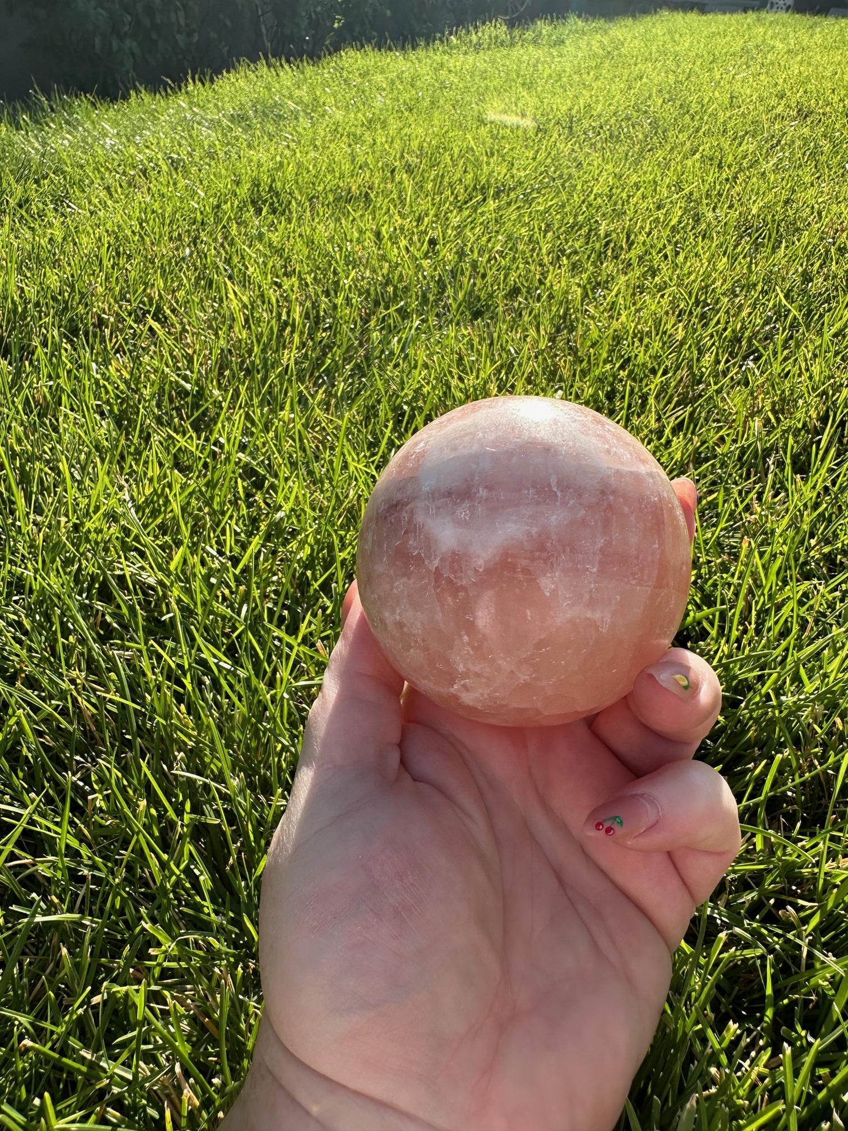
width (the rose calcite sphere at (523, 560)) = 3.0in
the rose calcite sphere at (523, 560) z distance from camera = 10.4in
